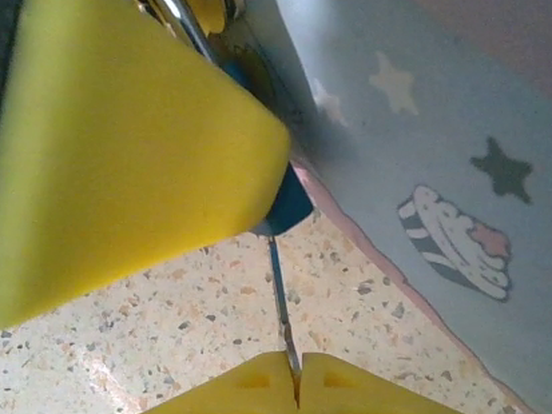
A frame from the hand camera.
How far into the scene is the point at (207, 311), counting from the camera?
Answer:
0.143 m
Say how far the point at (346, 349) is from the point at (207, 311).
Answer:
0.039 m
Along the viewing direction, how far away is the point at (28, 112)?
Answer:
0.044 m
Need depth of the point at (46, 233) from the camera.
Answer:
0.048 m
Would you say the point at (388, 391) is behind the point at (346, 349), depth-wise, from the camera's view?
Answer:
No
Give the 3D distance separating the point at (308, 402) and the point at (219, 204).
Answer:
0.031 m
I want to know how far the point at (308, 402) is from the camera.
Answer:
0.074 m
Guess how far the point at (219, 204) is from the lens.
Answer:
0.064 m
